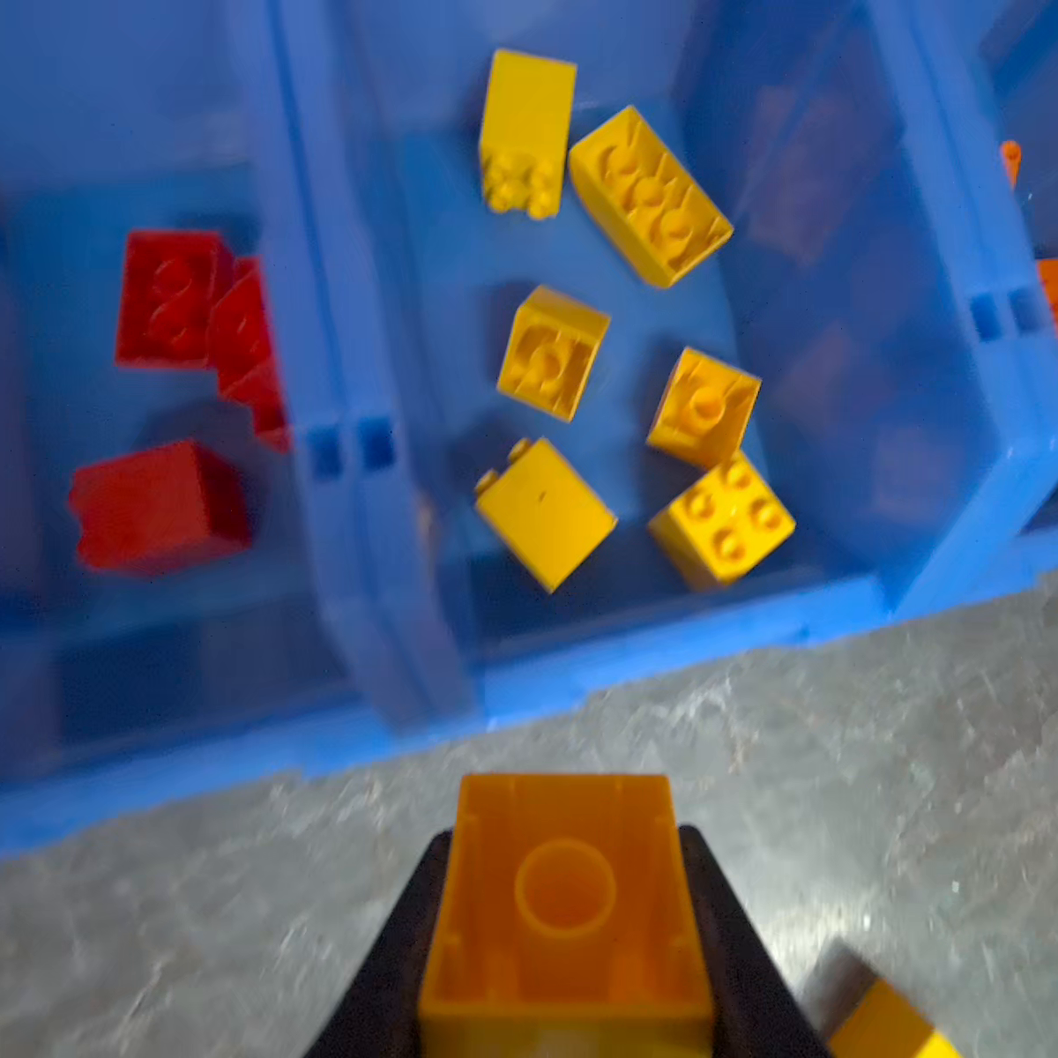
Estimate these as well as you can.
[request] width of the yellow brick near (531,85)? Roughly is fine.
[reply] It's about 3 centimetres across.
[request] Which one is deeper in the image, the red lego near (160,504) or the yellow brick near (531,85)?
[reply] Farther: the yellow brick
[request] What's the distance between the red lego near (160,504) and the yellow brick near (531,85)? Roughly is fine.
[reply] It's about 19 centimetres.
